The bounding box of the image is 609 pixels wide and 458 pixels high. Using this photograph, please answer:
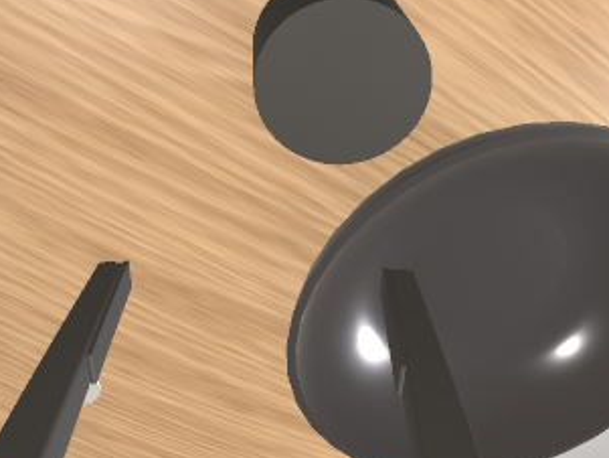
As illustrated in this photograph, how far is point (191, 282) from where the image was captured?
0.829ft

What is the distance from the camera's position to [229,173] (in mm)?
228

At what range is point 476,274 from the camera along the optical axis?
0.839 ft

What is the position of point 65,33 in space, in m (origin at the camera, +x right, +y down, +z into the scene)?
(-0.073, -0.058, 0.197)

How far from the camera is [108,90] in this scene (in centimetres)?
20.8

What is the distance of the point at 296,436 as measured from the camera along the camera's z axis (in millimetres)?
307

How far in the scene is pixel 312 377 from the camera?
24.2 centimetres

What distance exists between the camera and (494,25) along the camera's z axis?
0.674ft

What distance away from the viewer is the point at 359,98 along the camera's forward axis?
0.598 feet
